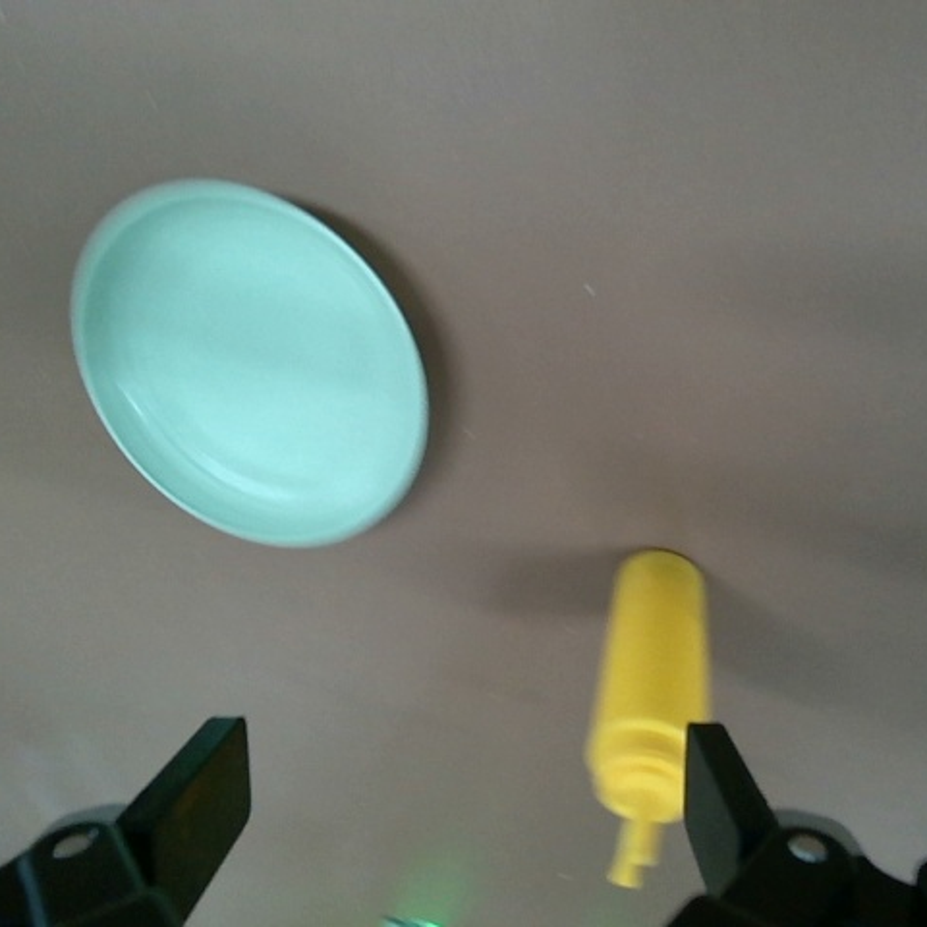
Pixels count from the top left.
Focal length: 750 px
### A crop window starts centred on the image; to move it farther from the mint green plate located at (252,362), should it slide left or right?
right

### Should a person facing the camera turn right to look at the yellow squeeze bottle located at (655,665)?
no

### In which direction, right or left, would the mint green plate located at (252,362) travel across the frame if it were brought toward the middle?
right

